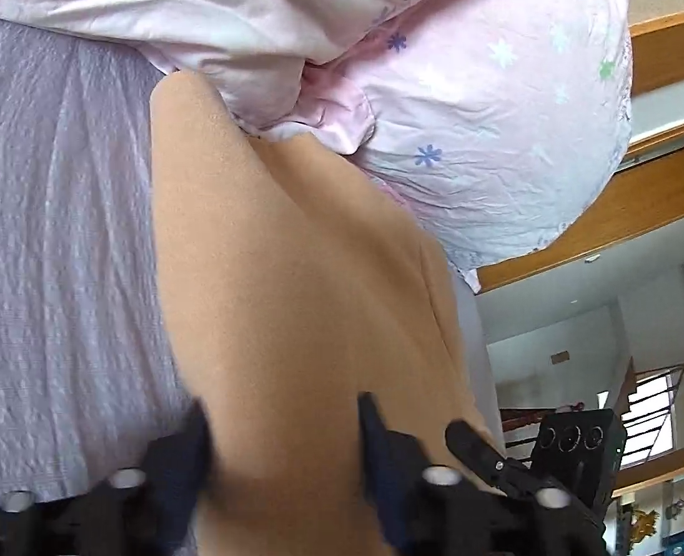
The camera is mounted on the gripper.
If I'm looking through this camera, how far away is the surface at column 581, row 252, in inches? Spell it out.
fifty-nine inches
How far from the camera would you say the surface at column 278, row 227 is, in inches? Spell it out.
five inches
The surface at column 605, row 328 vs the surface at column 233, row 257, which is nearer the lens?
the surface at column 233, row 257
